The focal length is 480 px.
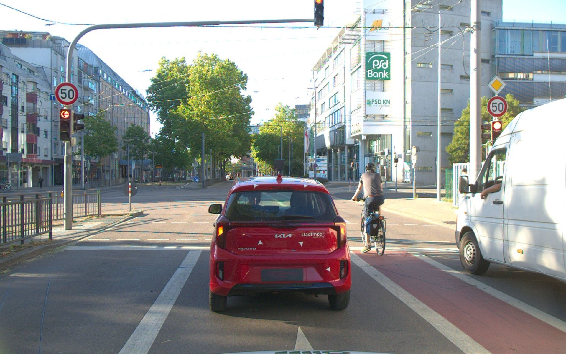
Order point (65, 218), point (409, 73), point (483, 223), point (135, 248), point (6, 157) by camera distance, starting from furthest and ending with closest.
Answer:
point (409, 73) > point (6, 157) > point (65, 218) > point (135, 248) > point (483, 223)

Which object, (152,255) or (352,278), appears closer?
(352,278)

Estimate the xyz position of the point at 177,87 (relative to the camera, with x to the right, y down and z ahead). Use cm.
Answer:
(-1809, -1354, 7846)

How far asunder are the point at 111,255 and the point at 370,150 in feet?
214

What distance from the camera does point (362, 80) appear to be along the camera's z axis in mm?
66781

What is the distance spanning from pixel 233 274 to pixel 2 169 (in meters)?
65.2

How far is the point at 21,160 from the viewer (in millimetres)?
56079

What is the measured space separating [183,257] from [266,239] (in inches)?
171

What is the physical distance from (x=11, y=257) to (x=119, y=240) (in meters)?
3.07

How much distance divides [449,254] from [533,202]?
3.67 m

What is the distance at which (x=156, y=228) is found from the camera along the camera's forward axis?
1361 centimetres

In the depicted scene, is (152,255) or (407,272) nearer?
(407,272)

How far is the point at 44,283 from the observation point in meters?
6.74

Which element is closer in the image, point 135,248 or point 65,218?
point 135,248

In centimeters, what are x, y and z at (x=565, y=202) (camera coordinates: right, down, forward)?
(328, 31, 563)

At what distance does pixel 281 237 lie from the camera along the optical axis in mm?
5071

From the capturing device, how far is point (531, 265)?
6316 millimetres

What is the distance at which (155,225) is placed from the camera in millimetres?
14431

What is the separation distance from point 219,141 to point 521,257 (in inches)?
2314

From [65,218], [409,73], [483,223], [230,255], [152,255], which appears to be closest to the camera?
[230,255]

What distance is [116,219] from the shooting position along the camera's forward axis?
15.6 meters

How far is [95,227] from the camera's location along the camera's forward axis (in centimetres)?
1347

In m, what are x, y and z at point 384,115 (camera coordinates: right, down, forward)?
(13.66, -7.89, 67.17)
